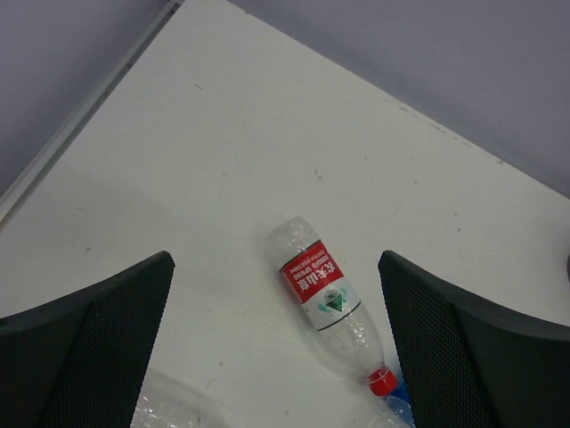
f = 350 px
When you look at this photo, can you tell me which of the two, point <456, 102> or the red-label bottle near <326, 290>, is positioned farther away from the camera that took it? Answer in a sentence. Point <456, 102> is more distant.
I'm wondering how far the red-label bottle near <326, 290> is from point <71, 117>. Answer in a sentence. My estimate is 0.378 m.
Estimate depth: point <152, 204>. Tell me briefly. Depth: 0.416 m.
What's the depth of point <499, 308> in this frame? Tell me briefly. Depth: 0.082 m.
Where along the depth axis is point <71, 117>, counting from the camera? Tell me briefly. 0.429 m, roughly.
Of the two, point <40, 194> and point <362, 277>, which one is farther back? Tell me briefly. Point <362, 277>, by depth.
